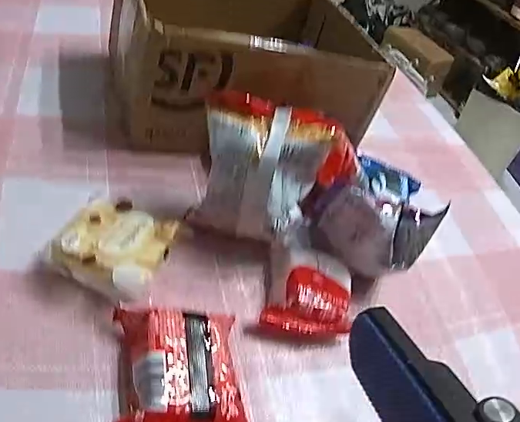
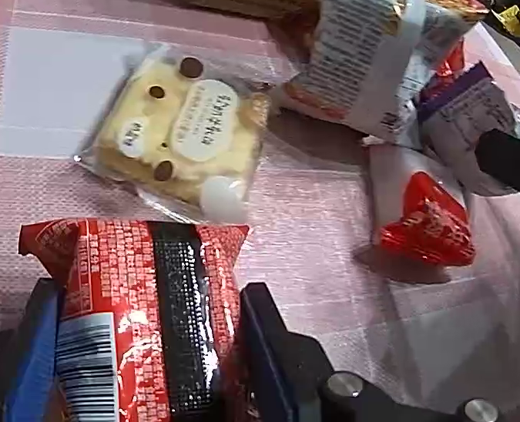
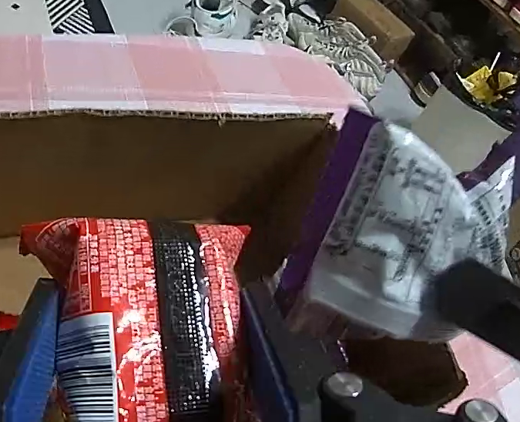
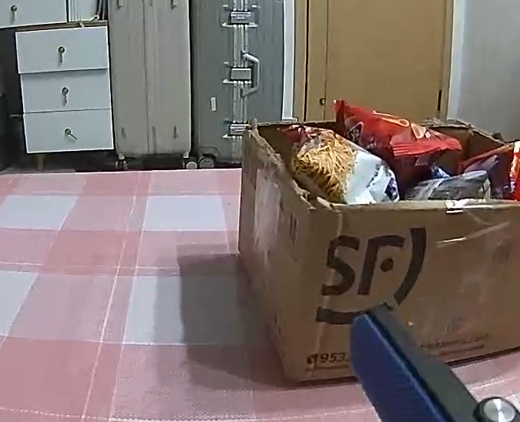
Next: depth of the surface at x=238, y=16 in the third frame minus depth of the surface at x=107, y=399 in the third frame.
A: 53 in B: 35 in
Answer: A: 53 in
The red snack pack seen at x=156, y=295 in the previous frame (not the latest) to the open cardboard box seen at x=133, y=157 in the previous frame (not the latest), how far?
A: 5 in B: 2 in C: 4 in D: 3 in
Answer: A: 5 in
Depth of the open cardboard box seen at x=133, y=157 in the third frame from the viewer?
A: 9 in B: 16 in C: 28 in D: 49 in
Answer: A: 9 in
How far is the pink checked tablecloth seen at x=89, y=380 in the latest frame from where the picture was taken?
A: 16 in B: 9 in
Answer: B: 9 in
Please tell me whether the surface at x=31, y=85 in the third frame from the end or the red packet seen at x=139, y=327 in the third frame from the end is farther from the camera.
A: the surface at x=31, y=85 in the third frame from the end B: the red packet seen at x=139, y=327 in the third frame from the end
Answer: A: the surface at x=31, y=85 in the third frame from the end
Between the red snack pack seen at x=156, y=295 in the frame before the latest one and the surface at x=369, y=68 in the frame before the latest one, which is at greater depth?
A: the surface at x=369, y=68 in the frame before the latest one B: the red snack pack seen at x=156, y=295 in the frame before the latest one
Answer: A: the surface at x=369, y=68 in the frame before the latest one
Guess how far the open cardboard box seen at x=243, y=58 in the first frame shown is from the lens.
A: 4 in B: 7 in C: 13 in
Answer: C: 13 in
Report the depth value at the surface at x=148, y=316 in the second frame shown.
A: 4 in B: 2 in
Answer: A: 4 in
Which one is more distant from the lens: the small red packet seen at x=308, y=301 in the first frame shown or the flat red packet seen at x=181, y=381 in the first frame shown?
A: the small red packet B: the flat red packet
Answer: A: the small red packet
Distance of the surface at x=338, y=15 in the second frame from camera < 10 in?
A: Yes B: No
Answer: A: Yes
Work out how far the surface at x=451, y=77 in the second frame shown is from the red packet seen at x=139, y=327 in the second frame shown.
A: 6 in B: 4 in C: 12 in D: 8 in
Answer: D: 8 in
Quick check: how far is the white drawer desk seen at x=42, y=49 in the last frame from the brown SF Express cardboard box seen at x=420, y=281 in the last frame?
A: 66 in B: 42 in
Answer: A: 66 in
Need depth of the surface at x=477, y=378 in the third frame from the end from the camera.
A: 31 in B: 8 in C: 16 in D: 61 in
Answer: B: 8 in
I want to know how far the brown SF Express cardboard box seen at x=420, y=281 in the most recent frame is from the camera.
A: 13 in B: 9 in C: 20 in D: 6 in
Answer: B: 9 in
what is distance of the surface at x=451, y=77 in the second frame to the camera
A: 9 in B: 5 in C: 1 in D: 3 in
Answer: A: 9 in
